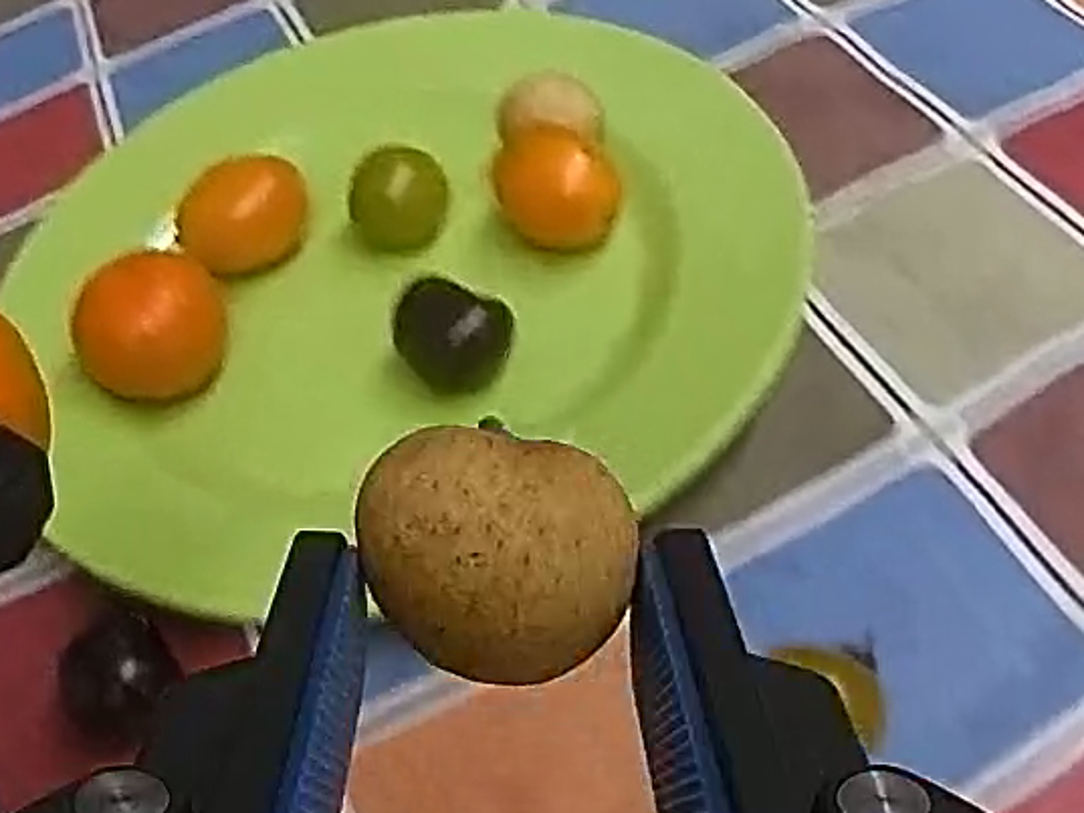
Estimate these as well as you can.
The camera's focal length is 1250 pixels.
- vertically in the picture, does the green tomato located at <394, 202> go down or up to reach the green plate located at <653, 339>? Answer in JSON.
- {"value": "down"}
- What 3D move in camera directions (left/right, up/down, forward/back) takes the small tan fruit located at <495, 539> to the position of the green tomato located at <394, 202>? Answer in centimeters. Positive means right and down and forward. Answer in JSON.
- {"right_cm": -2.7, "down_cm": -3.6, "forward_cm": 21.8}
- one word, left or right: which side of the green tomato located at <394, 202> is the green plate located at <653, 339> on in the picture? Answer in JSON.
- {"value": "right"}
